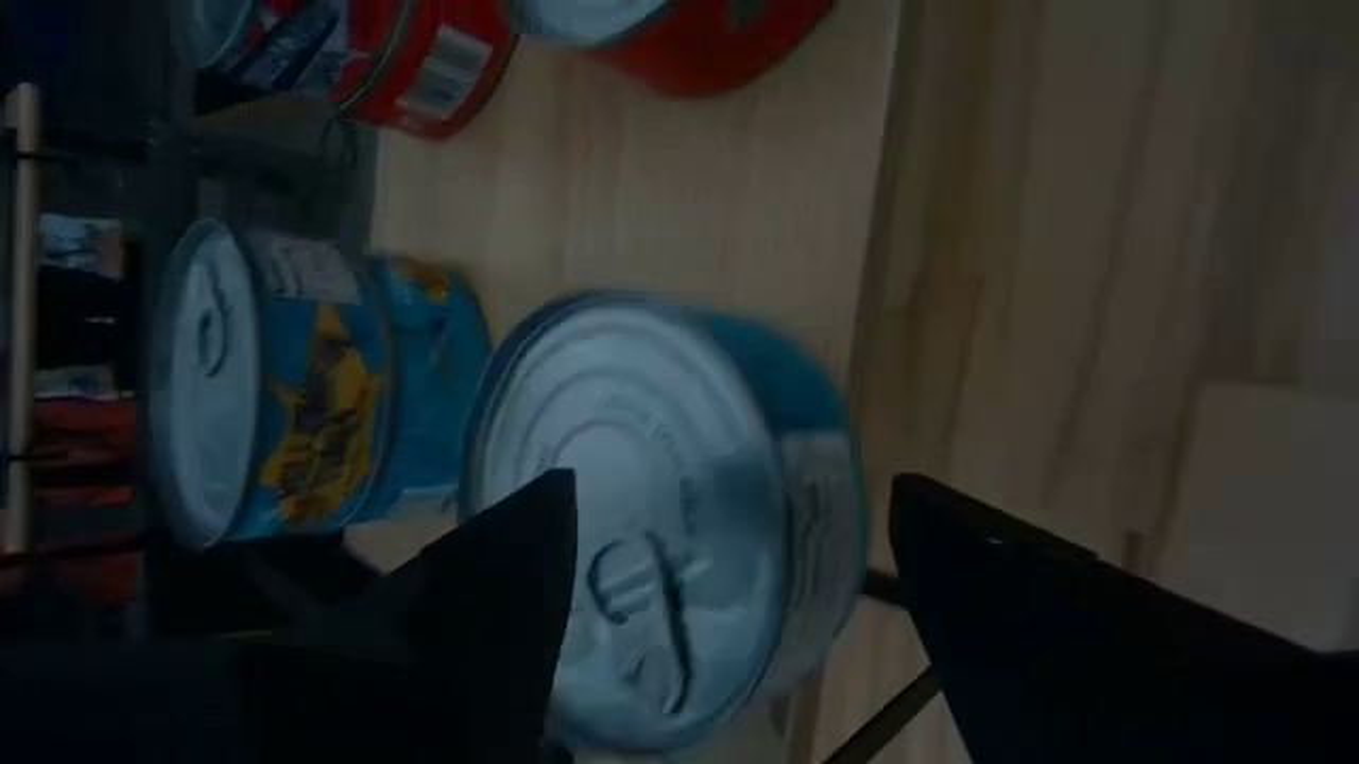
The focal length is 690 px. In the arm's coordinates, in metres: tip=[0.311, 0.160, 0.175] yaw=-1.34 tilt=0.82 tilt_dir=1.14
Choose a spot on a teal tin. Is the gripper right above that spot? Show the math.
Teal tin: pixel (680, 489)
Where the gripper would land: (759, 506)
Offset right in the picture ≈ -0.015 m
Offset up in the picture ≈ 0.002 m
Picture right, in the arm's axes = (cos(yaw), sin(yaw)) = (cos(-1.34), sin(-1.34)) = (0.229, -0.973)
Picture up, in the arm's axes = (-sin(yaw), cos(yaw)) = (0.973, 0.229)
Move = offset right × picture right + offset up × picture up = -0.015 × (0.229, -0.973) + 0.002 × (0.973, 0.229) = (-0.001, 0.015) m
New position = tip + move = (0.311, 0.160) + (-0.001, 0.015) = (0.310, 0.175) m
Distance to move = √((-0.001)² + 0.015²) = 0.015 m
Lined up (within 0.02 m)? 0.015 < 0.02, so yes
